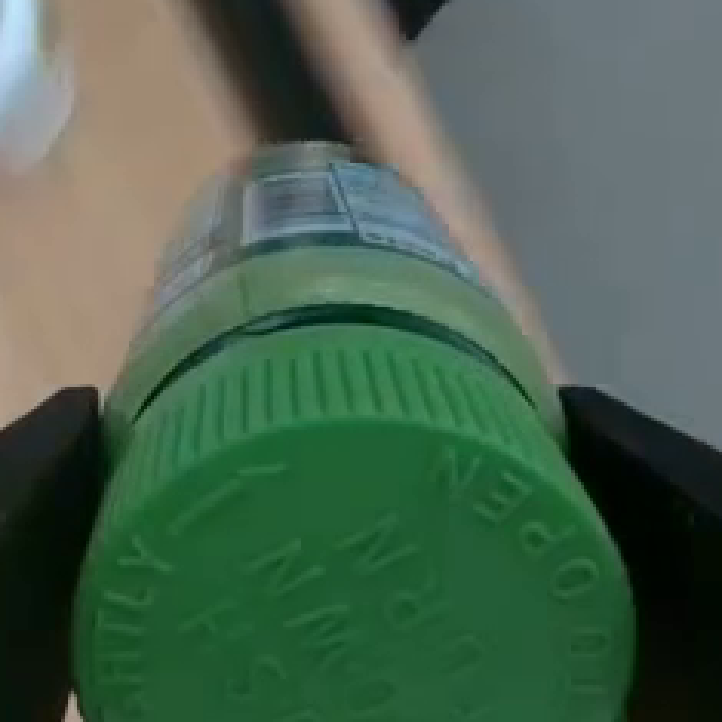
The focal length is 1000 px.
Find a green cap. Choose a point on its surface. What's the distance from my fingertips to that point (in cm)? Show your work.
Where the fingertips would meet: at (347, 425), depth ~ 10.9 cm
Green cap: at (357, 606), depth ~ 8.4 cm
Ahead = object depth - fingertip depth = 8.4 - 10.9 = -2.5 cm
Right of the fingertips ~ -0.1 cm
Down from the fingertips ~ 1.1 cm
Straight-line distance = sqrt(ahead**2 + right**2 + down**2) = sqrt((-2.5)**2 + (-0.1)**2 + 1.1**2) = 2.7 cm
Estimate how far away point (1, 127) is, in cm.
17.9
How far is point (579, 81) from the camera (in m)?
0.921
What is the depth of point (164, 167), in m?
0.235
